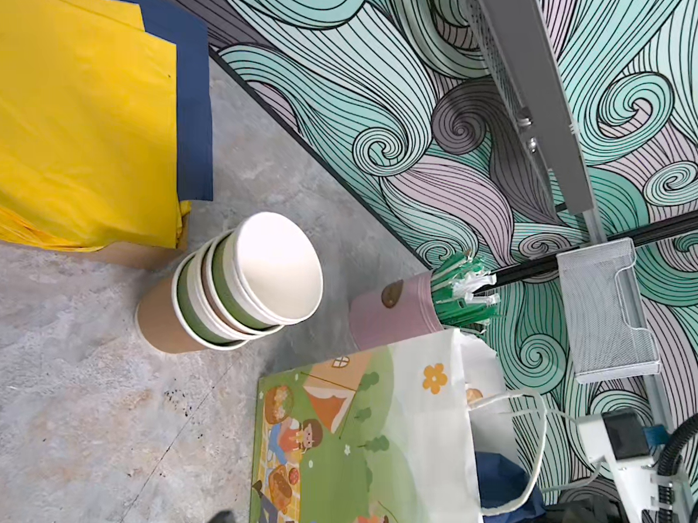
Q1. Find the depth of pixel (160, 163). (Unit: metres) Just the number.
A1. 0.414

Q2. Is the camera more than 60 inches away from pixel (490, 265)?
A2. No.

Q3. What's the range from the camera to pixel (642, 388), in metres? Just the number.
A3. 0.712

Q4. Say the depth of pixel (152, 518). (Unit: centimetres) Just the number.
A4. 35.9

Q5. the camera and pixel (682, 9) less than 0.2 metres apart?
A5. No.

